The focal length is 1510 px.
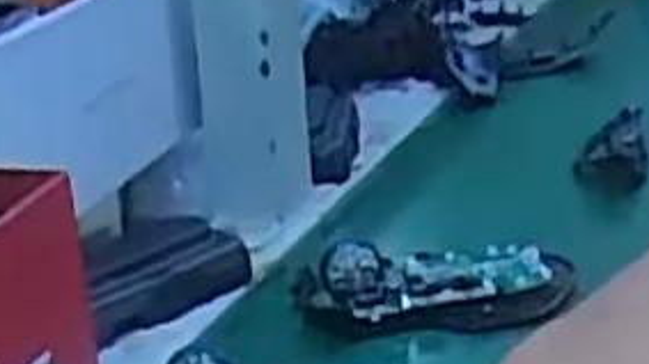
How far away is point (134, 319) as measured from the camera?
0.624 meters

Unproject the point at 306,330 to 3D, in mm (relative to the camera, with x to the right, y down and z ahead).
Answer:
(-7, 60, 606)

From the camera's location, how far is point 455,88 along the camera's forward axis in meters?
0.884

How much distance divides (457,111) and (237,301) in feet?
0.818

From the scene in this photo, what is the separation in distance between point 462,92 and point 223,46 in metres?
0.230

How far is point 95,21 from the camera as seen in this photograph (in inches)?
24.56

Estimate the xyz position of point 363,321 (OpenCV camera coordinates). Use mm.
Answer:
(16, 56, 607)

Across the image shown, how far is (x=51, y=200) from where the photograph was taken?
0.537 metres

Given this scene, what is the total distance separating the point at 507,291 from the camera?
2.021 ft

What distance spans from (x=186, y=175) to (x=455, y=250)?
14.1 cm

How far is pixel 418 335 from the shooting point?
23.63 inches

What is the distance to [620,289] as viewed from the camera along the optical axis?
1.143 ft

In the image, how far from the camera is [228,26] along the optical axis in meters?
0.683

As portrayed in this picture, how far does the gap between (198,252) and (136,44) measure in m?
0.094

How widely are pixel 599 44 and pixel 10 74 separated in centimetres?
42.0

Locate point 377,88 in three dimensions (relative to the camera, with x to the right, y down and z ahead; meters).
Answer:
(0.031, -0.055, 0.897)

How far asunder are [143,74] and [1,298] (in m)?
0.163

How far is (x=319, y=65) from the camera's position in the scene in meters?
0.831
